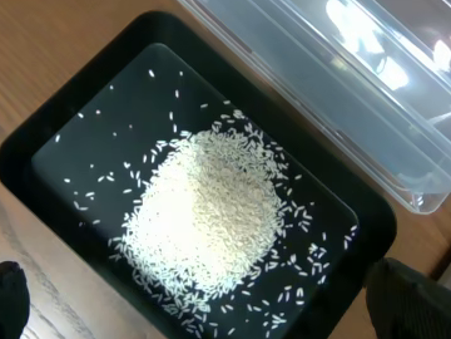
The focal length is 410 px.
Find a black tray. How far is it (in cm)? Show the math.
Location: (39, 162)
Opposite edges: (67, 82), (336, 323)
Apparent size = sqrt((336 - 67)^2 + (323 - 82)^2) = 361 px
Physical size ≈ 28.3 cm
Distance = focal length * physical size / apparent size = 410 * 28.3 / 361 = 32.1 cm
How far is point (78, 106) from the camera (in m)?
0.34
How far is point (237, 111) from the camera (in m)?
0.36
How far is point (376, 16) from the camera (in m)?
0.40
